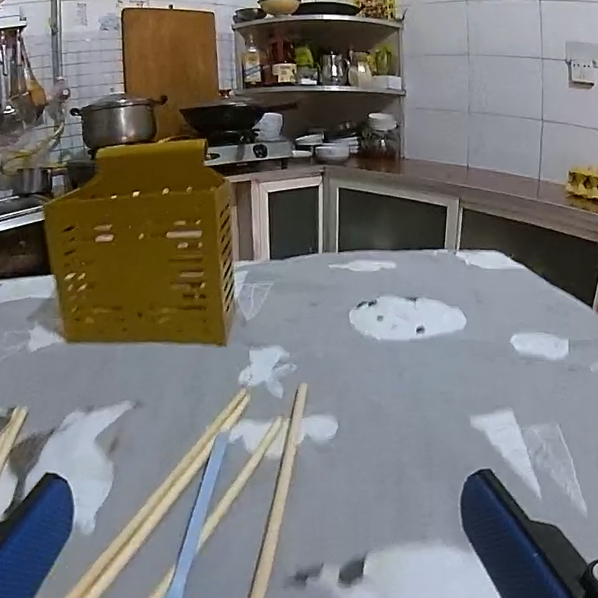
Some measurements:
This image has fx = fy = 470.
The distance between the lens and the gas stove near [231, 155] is 145.3cm.
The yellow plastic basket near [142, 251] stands 14.8cm high.
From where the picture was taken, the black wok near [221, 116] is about 150.1cm away.
